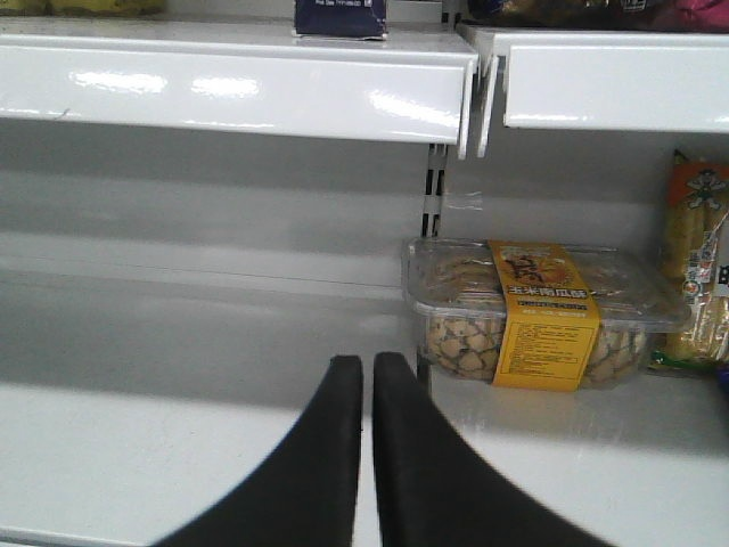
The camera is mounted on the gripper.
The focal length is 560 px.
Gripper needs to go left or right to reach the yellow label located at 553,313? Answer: right
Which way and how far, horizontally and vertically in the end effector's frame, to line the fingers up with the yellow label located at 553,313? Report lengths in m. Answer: 0.156 right, 0.136 down
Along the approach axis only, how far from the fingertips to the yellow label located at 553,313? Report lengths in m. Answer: 0.301
